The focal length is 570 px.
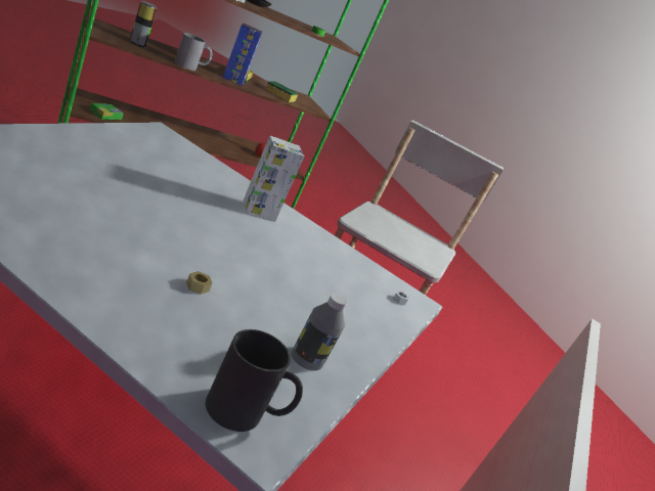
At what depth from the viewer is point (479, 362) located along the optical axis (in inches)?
105.35

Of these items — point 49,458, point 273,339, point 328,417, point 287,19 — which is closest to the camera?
point 273,339

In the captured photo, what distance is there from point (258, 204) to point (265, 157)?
11.6cm

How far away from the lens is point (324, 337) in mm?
939

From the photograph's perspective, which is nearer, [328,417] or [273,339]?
[273,339]

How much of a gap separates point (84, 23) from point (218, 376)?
161.3cm

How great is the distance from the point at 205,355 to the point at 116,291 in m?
0.187

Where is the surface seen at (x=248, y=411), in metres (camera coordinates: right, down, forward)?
(-0.107, 0.223, 0.764)

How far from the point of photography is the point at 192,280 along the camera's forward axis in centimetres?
101.1

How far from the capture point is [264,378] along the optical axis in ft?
2.431

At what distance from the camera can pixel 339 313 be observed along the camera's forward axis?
0.940 meters

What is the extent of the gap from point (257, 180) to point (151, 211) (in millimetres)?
280

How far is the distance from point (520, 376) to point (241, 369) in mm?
2285

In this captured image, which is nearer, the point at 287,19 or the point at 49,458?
the point at 49,458

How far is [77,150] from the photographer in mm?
1304

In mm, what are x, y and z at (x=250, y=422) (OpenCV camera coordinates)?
(-106, 243, 780)

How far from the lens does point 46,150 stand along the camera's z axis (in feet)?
4.066

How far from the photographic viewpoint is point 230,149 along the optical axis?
214.6cm

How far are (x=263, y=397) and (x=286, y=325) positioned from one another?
0.297 metres

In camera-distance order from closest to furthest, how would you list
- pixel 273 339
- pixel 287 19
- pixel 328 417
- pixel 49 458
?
pixel 273 339 → pixel 328 417 → pixel 49 458 → pixel 287 19

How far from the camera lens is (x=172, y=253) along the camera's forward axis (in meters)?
1.100

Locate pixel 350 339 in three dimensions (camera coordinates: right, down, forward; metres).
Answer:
(0.044, 0.182, 1.110)

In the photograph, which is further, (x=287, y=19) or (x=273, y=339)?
(x=287, y=19)
